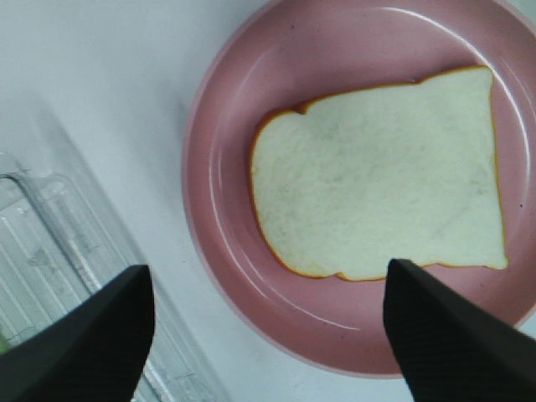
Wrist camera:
Is the plate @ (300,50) sitting left or right of the fingertips? Answer: right
To line the tool tip up with the plate, do you move up or down in the image? Answer: up
how much further does the gripper need to advance to be level with the plate Answer: 131 mm
